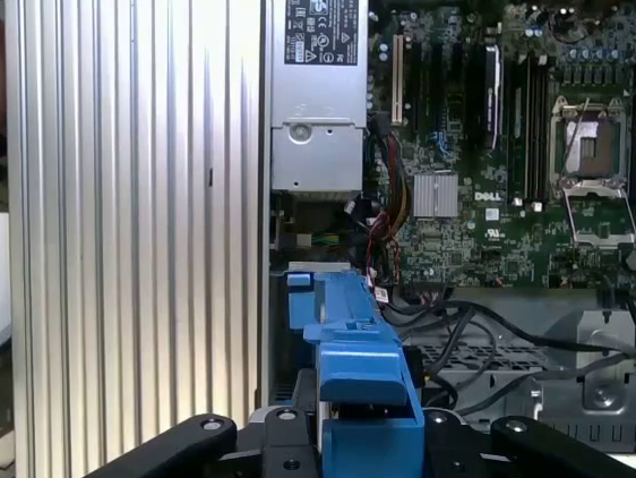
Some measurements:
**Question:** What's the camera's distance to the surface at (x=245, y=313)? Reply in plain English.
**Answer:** It's 0.472 meters away.

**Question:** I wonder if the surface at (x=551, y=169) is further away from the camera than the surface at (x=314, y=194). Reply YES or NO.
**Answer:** YES

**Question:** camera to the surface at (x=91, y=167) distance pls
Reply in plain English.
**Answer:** Looks like 0.468 meters.

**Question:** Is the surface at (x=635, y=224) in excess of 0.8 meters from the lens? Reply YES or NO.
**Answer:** NO

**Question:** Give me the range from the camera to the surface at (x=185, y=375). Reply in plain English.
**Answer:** 0.472 meters.

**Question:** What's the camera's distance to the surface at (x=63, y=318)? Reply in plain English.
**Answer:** I'd say 0.474 meters.

